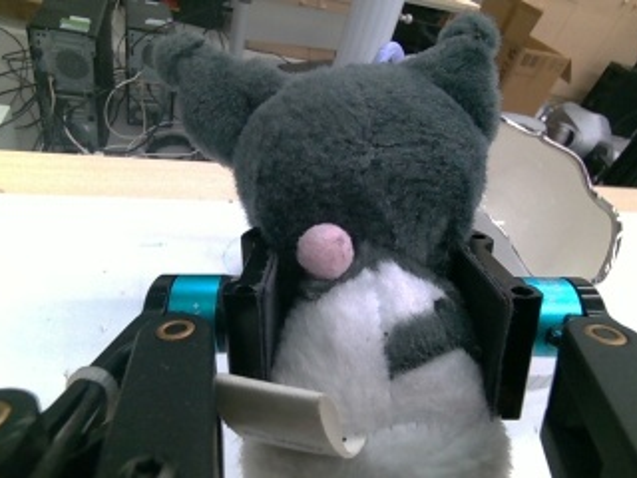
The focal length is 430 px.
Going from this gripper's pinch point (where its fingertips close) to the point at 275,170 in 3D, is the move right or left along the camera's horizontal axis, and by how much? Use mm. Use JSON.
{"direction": "left", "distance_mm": 18}

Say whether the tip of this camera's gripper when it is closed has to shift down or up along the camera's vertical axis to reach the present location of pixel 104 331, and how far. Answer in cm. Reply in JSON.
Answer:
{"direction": "down", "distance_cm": 4.0}

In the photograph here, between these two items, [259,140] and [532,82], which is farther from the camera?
[532,82]

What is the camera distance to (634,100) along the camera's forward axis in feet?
8.879

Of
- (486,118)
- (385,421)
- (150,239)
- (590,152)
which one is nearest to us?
(385,421)

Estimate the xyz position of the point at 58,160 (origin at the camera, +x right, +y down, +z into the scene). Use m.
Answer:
(-0.205, -0.062, 0.339)

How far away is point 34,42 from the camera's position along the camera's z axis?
3.770 feet

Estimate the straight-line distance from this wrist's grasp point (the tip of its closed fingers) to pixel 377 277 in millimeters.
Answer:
35

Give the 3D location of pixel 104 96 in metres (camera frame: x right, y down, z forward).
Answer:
(-0.666, -0.443, 1.342)

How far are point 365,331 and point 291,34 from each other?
2139 mm

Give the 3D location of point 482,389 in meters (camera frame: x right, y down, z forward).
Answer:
(0.029, 0.027, 0.076)

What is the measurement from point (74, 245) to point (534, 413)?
29.0 cm

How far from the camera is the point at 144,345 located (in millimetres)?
64

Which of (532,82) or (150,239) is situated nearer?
(150,239)

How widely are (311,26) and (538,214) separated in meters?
1.931

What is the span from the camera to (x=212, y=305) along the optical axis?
0.080 meters

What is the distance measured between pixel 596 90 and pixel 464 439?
3471mm

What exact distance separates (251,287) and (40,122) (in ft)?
5.401

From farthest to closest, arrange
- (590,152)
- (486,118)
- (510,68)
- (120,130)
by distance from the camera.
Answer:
(590,152), (510,68), (120,130), (486,118)

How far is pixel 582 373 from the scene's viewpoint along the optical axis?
62mm

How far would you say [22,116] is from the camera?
4.697 ft

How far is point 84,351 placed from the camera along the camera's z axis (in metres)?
0.211

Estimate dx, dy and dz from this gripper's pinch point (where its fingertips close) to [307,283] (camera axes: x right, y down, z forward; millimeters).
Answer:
(-12, 1, -31)

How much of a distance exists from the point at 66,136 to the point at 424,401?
4.926ft

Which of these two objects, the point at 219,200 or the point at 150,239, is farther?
the point at 219,200

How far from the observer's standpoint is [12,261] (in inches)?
9.39

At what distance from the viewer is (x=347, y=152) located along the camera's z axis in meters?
0.079
